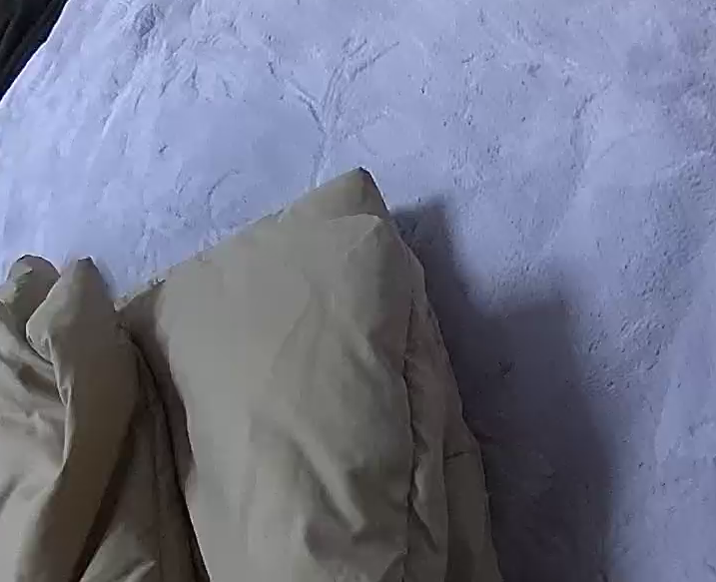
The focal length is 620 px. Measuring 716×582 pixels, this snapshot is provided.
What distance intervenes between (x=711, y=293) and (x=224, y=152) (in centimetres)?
20.7

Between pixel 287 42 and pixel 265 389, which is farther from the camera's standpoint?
pixel 287 42

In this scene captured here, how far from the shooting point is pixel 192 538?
5.62 inches

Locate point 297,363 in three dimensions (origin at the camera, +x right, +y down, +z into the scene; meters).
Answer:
(-0.012, 0.015, 0.125)

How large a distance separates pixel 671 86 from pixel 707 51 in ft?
0.059

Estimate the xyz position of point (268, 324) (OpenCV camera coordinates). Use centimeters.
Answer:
(-1.9, 0.7, 13.4)

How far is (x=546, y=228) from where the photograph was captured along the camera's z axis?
17.3cm

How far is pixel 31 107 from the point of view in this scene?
477mm

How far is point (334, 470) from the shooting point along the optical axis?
0.113 meters

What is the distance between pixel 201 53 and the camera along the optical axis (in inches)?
11.83

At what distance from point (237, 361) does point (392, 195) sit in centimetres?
9.9

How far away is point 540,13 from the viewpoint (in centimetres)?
19.4

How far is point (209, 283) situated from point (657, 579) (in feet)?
0.445

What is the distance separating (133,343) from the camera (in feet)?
0.524

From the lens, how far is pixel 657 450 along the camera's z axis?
0.456ft

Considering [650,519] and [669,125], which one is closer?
[650,519]

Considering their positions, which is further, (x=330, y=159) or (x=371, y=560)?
(x=330, y=159)

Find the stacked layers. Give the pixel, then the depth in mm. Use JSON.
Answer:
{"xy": [189, 570], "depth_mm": 139}
